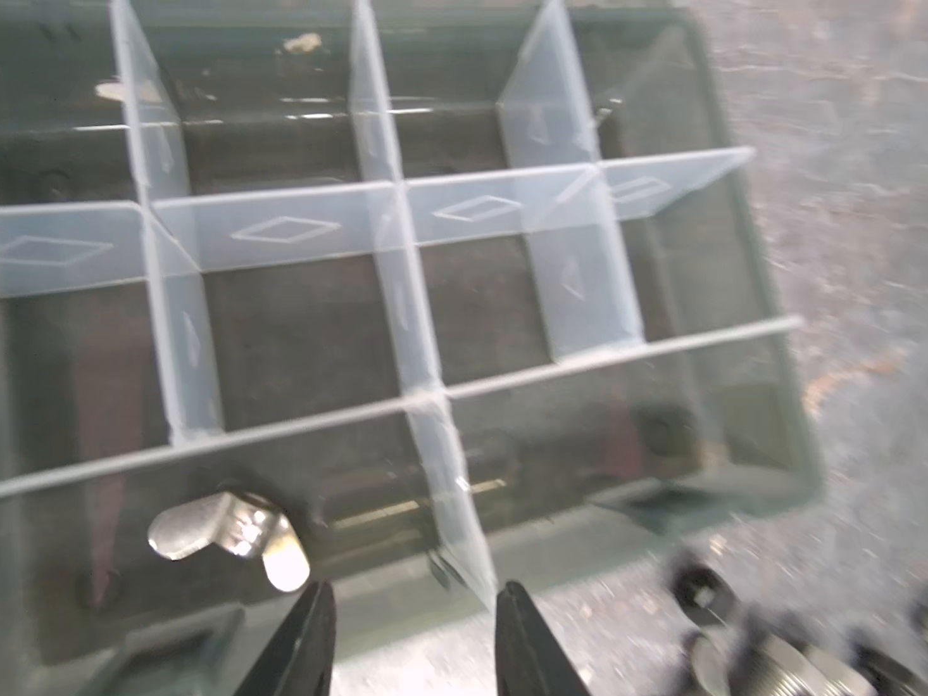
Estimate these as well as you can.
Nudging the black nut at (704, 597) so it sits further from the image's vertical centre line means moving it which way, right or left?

right

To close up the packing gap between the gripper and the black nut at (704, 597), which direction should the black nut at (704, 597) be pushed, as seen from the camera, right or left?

left

